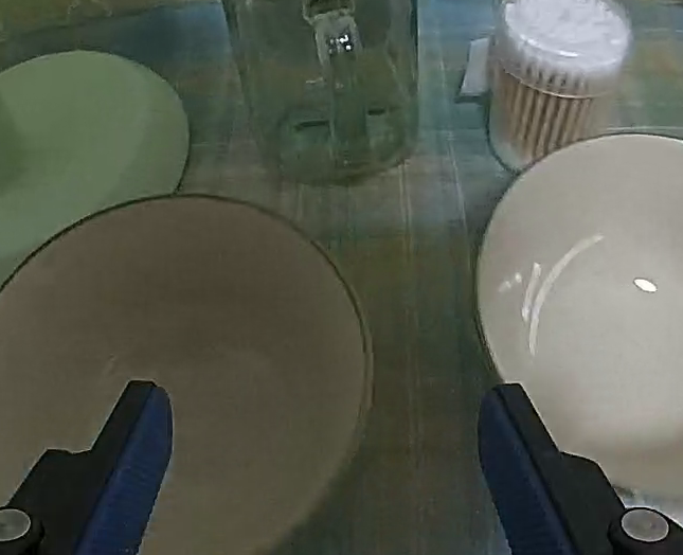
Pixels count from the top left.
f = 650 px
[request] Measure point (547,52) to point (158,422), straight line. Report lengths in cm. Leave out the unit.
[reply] 20.2
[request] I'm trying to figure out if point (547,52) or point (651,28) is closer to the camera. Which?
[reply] point (547,52)
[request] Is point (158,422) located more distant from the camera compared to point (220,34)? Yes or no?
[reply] No.
